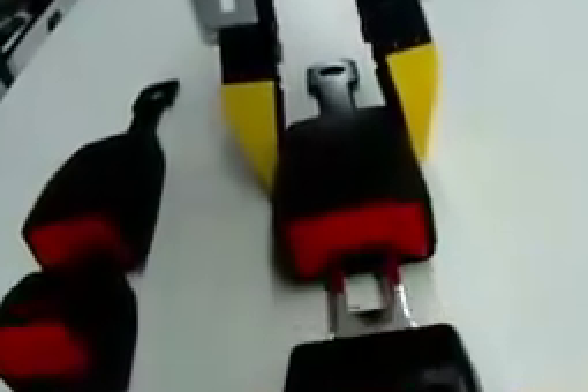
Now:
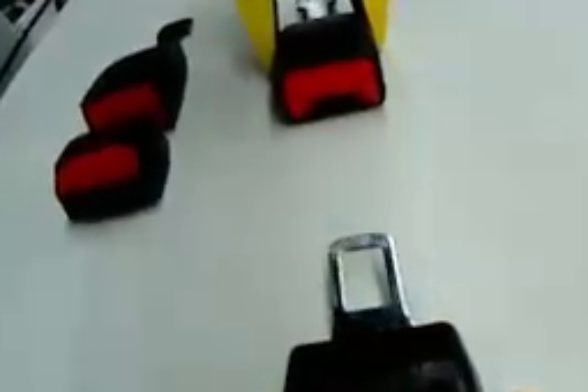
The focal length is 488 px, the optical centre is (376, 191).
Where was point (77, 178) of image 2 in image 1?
[14, 361]
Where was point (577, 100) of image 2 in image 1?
out of view
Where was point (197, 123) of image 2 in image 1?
[173, 258]
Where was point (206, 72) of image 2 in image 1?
[189, 169]
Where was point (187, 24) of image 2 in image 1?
[171, 90]
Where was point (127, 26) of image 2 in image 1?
[105, 81]
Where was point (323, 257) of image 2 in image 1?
out of view
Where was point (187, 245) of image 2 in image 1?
out of view
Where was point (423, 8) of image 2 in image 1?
[467, 87]
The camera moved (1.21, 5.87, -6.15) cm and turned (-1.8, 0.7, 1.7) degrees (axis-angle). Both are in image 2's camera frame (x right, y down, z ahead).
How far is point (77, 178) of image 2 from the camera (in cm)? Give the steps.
Match in image 1: (14, 361)
Lens distortion: too large to triangulate
Depth by eye: about 18.1 cm
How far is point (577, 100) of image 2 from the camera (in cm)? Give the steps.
Match in image 1: out of view, so can't triangulate
Depth by eye: about 22.2 cm
